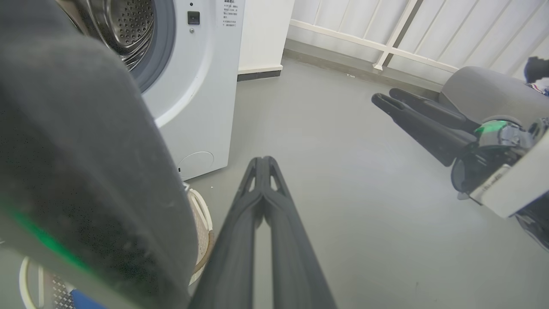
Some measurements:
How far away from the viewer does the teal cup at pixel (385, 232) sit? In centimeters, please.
I'd need a view that shows the teal cup, and this one doesn't.
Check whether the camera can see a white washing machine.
yes
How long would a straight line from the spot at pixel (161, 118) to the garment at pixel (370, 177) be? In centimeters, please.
No garment in view, so I can't say.
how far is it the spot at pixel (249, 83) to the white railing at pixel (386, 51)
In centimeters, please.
119.6 cm
